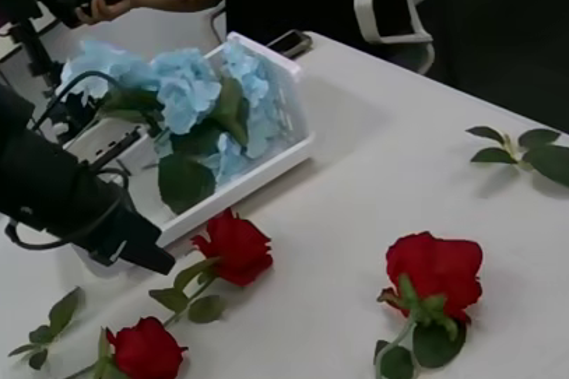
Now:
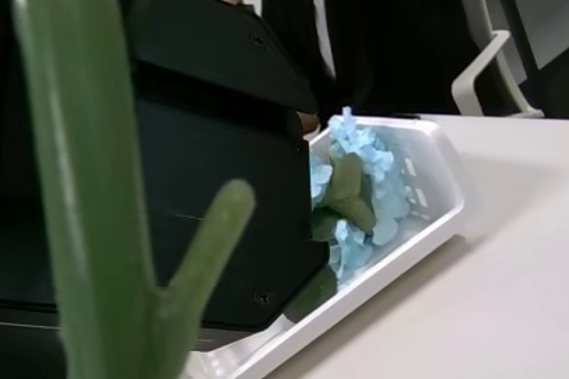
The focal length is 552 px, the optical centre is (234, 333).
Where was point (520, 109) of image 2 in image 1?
[413, 30]
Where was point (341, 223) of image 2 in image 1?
[223, 135]
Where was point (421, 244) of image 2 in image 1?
[279, 163]
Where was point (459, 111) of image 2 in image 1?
[357, 26]
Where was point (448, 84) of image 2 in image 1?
out of view
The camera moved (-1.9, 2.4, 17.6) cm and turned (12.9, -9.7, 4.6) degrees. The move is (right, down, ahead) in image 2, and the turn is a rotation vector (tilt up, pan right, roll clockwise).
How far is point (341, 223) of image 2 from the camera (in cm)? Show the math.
Same point in image 1: (223, 135)
Lens distortion: small
With the camera's turn undone = (223, 135) rotated by (-12.9, 9.7, -4.6) degrees = (305, 264)
Shift in y = 264 - 223 = 41 px
Pixels from centre = 264 - 333 = -69 px
Depth = (focal length * move down - pixels from centre * move ahead) / shift = (552 * 2.4 - (-69) * 17.6) / 41 = (1324.8 - (-1214.4)) / 41 = 2539.2 / 41 = 61.9 cm
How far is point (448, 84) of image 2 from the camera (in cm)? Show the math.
Same point in image 1: out of view, so can't triangulate
Depth: about 118.9 cm
